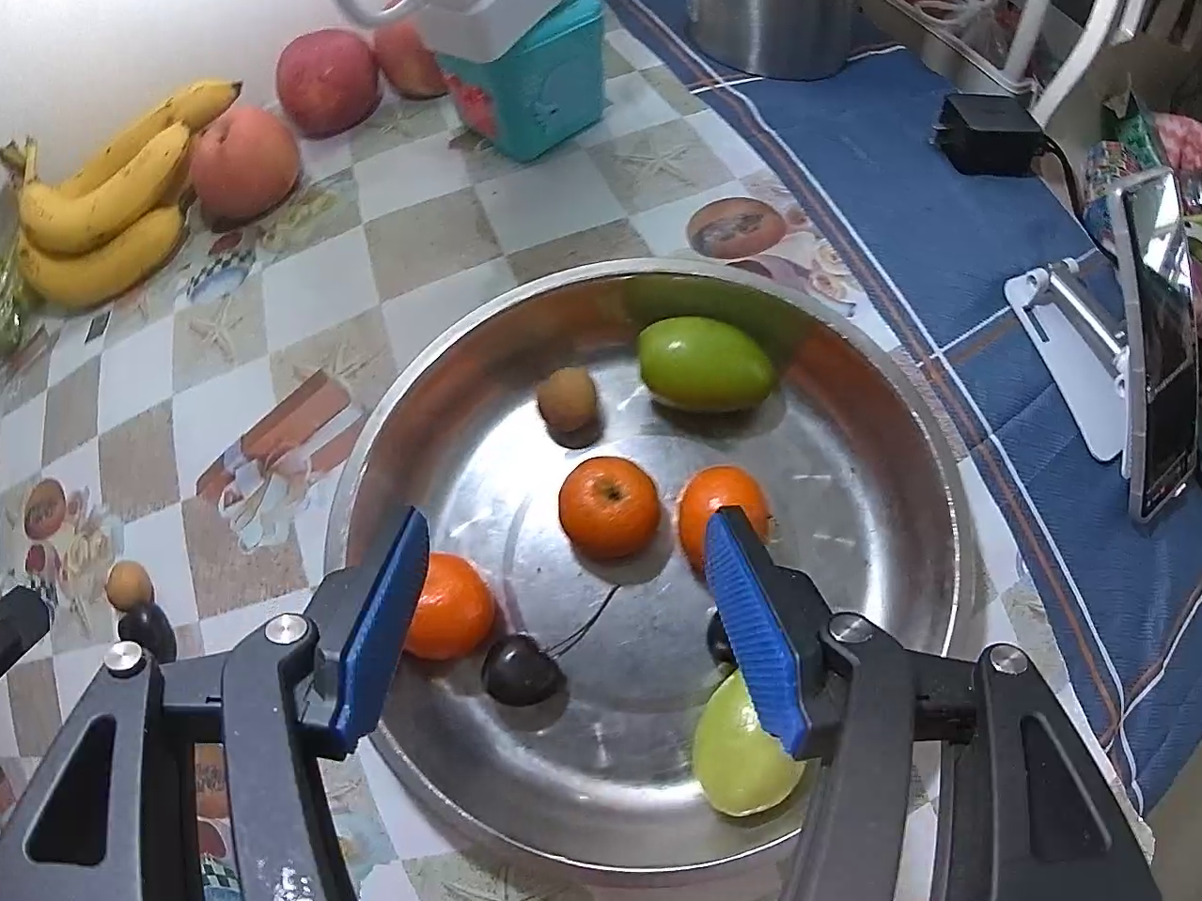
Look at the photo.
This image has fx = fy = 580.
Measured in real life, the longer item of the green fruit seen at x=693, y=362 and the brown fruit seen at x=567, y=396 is the green fruit.
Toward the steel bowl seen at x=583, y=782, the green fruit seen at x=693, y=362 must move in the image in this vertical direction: down.
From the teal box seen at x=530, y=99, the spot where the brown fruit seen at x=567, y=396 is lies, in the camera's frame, 2 cm to the right, 15 cm down and 6 cm back.
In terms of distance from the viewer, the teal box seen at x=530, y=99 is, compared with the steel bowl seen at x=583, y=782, farther.
